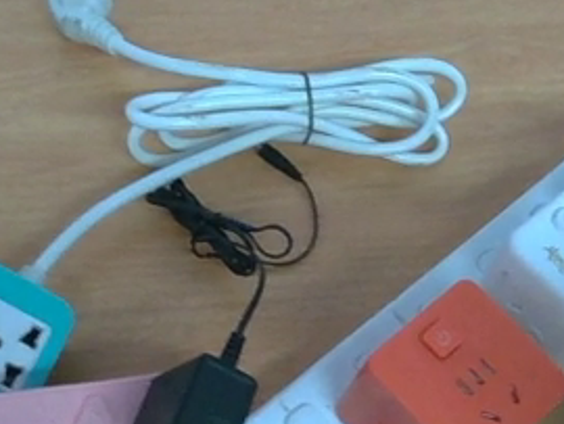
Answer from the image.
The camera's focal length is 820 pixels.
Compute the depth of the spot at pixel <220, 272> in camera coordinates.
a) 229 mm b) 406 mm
b
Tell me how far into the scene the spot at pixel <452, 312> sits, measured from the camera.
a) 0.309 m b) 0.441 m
a
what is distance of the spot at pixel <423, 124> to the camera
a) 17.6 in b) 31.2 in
a
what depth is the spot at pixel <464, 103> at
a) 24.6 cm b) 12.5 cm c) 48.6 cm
c
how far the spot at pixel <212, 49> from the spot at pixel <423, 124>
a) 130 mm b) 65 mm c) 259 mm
a
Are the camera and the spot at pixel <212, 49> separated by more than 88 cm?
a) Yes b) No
b
